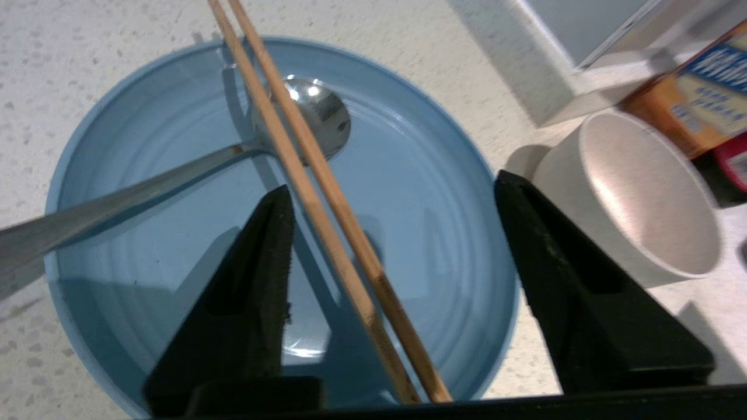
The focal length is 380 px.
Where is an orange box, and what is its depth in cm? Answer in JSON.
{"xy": [694, 99], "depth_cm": 31.3}
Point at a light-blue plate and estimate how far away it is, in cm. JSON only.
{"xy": [421, 192], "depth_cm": 21.7}
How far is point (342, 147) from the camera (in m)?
0.208
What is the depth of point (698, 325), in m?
0.281
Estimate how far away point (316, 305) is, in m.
0.171
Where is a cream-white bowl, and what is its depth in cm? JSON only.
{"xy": [642, 198], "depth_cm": 26.9}
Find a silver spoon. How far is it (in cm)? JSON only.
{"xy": [327, 119], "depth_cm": 20.2}
